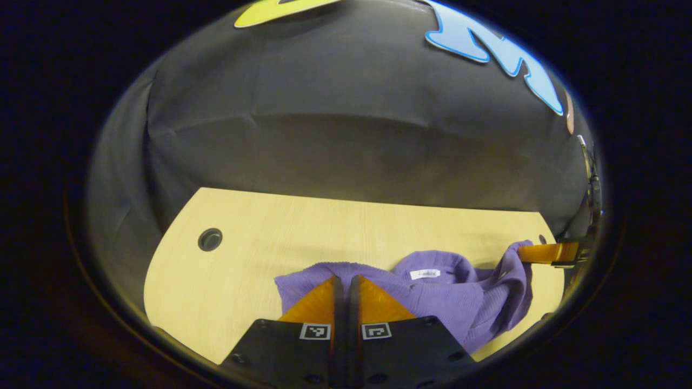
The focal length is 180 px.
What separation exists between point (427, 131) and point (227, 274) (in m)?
0.436

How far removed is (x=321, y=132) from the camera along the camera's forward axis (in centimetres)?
28.8

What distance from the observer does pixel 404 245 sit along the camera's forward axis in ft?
0.972

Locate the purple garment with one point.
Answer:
(433, 294)

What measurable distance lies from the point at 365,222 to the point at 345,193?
0.292 feet

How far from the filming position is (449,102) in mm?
215

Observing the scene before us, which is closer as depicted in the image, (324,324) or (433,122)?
(324,324)

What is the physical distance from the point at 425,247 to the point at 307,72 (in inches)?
16.50

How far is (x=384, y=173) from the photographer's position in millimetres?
336

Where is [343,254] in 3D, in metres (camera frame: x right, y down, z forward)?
(-0.003, 0.107, 0.274)

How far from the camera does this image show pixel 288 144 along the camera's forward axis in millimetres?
309

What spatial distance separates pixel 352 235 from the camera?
0.307 meters

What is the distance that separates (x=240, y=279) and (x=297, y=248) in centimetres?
11.5

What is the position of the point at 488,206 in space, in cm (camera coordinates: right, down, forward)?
(41.7, 2.6, 37.3)

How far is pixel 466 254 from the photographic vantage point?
274mm

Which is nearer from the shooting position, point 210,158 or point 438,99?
point 438,99

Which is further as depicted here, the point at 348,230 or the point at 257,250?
the point at 348,230

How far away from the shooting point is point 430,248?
11.43 inches
